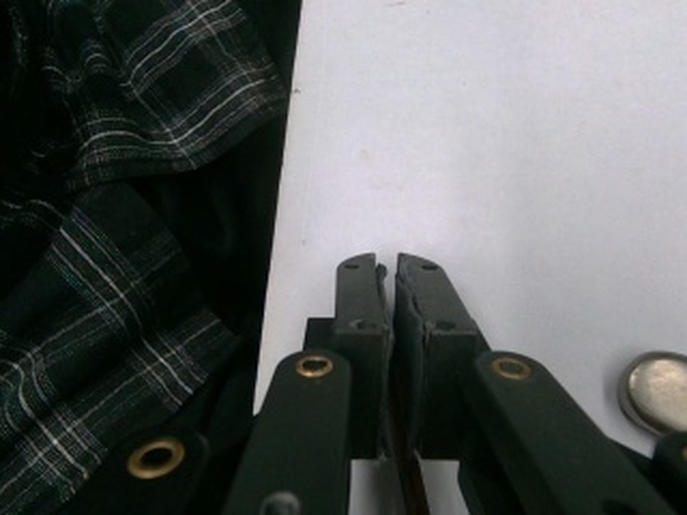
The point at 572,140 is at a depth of 12.8cm.
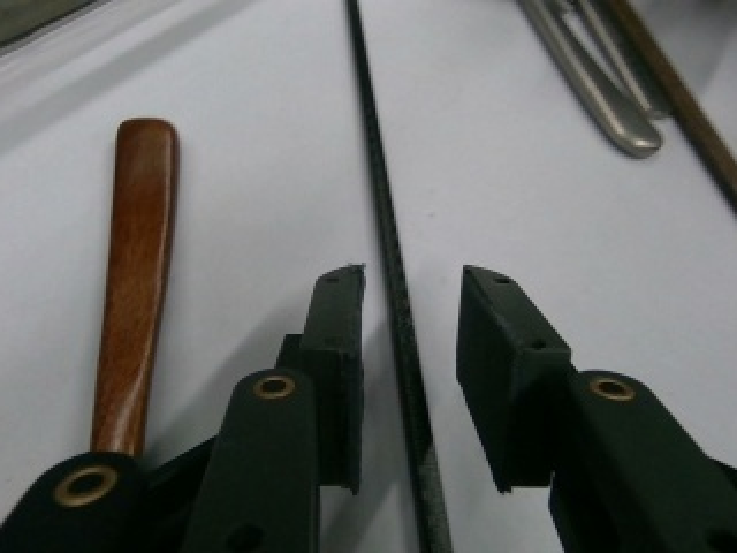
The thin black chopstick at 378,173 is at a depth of 15.0cm.
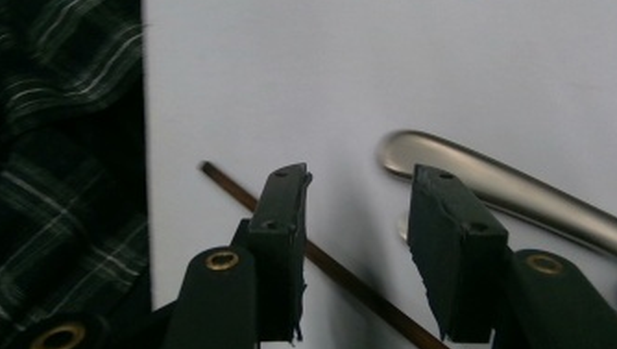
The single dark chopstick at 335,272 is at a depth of 12.5cm.
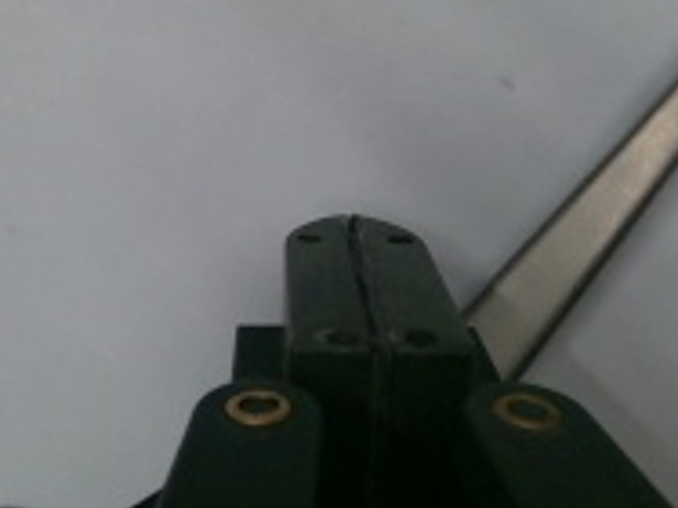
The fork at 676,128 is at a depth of 11.1cm.
